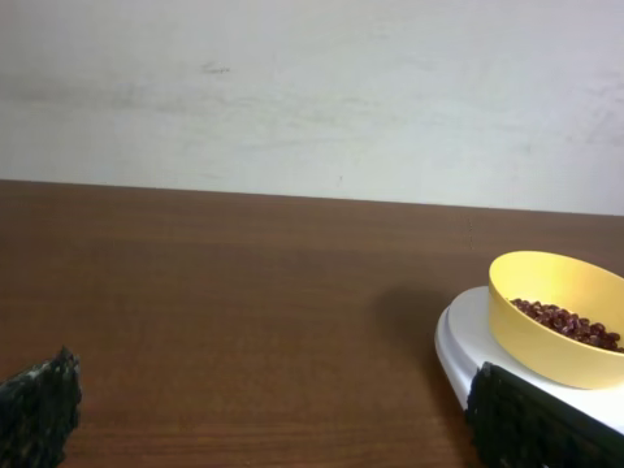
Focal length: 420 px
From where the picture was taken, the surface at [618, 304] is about 13.7 inches away.
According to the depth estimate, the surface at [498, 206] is 26.6 inches from the camera.
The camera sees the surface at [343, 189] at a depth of 25.1 inches.
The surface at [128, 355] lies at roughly 12.8 inches from the camera.
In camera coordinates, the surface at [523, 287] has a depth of 14.8 inches.
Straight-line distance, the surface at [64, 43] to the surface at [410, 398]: 22.0 inches.
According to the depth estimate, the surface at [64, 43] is 19.9 inches from the camera.
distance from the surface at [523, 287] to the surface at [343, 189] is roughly 12.4 inches
